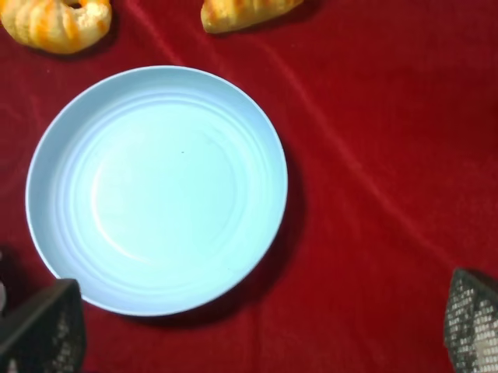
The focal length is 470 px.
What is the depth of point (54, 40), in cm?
46.4
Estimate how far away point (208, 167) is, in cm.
43.8
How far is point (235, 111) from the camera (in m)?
0.443
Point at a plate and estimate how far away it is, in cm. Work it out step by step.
Position in the image: (156, 190)
Edges: (26, 191), (287, 191)
Span in the image = 287 - 26 = 261 px
True span: about 22.4 cm
Depth = focal length * true span / span in the image = 470 * 22.4 / 261 = 40.3 cm
